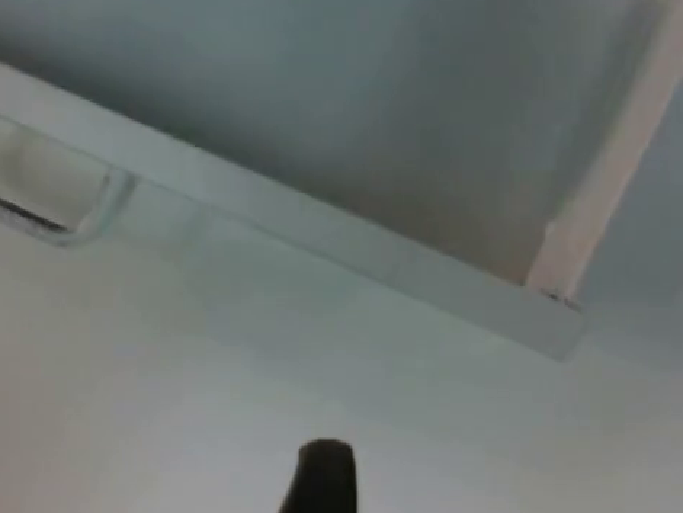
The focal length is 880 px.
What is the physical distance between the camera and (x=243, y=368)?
26.8 centimetres

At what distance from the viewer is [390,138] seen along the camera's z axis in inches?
10.62

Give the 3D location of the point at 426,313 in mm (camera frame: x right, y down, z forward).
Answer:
(25, 17, 267)

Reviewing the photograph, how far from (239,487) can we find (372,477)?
40mm

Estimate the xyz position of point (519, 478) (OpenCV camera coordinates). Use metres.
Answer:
(0.052, 0.065, 0.263)

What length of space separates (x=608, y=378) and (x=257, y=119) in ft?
0.425

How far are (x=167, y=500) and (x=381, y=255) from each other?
112mm

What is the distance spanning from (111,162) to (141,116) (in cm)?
5.8

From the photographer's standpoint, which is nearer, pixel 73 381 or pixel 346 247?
pixel 346 247

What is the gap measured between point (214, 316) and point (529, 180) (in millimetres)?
103

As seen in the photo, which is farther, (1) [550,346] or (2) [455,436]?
(2) [455,436]

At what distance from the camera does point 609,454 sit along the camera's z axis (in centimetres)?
26.3

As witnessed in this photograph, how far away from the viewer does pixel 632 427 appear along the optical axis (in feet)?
0.865

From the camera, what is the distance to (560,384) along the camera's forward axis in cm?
26.5

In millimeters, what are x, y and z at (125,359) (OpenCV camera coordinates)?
(-66, 32, 269)

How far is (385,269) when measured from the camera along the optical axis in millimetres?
211

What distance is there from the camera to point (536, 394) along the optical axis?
265mm

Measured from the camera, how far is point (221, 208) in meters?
0.215

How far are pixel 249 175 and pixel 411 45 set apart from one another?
0.276 ft

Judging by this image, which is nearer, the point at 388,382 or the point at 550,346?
the point at 550,346

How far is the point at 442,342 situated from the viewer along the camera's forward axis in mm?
266
